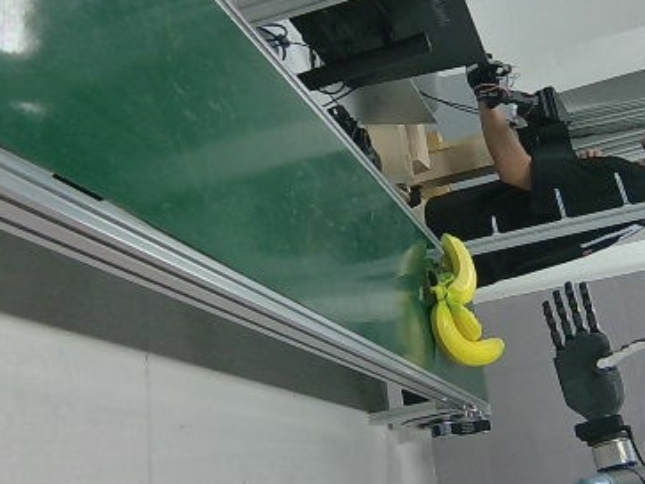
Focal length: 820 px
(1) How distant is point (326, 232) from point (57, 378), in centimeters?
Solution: Looks like 31.0 cm.
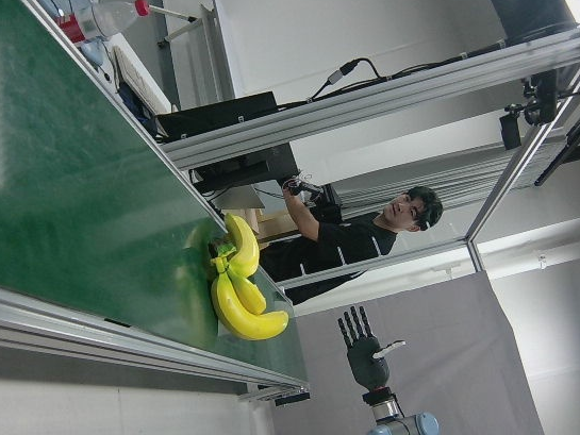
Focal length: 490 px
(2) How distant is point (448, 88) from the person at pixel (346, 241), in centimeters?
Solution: Looks like 120.5 cm.
